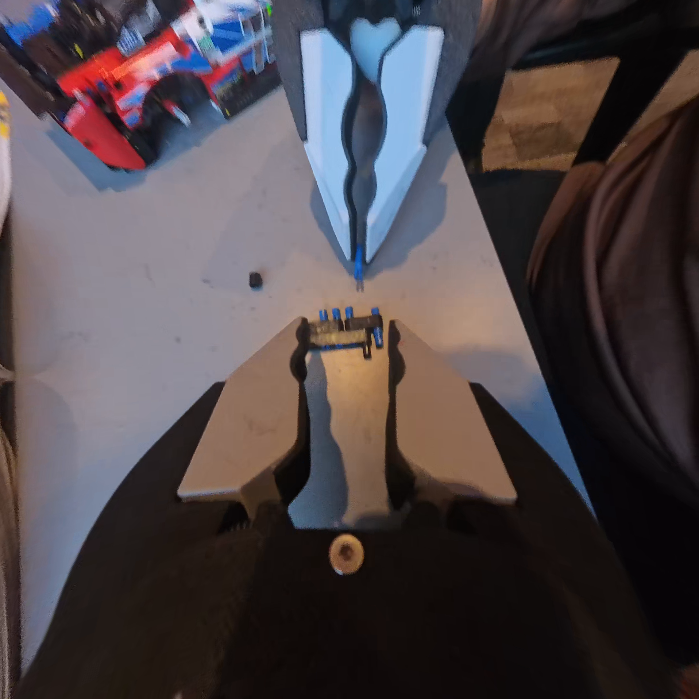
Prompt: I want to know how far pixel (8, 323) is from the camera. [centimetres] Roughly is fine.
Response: 19 cm

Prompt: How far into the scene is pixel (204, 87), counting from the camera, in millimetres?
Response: 233 mm

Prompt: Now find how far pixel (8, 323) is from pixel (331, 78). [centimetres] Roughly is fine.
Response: 25 cm

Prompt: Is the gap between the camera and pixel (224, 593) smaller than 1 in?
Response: No

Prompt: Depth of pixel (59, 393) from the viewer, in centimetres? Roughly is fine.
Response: 18 cm

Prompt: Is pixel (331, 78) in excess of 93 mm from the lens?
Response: Yes

